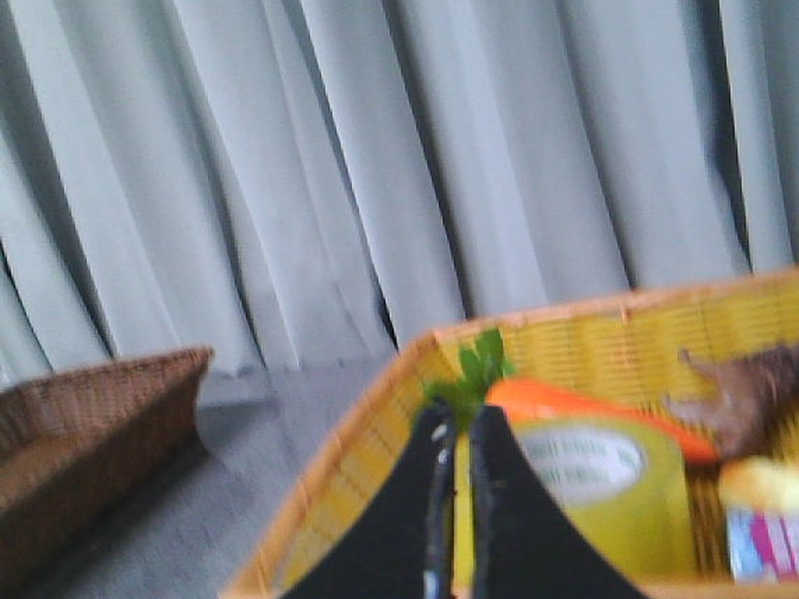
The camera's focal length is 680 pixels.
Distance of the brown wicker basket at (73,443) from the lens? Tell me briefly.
Depth: 24.9 in.
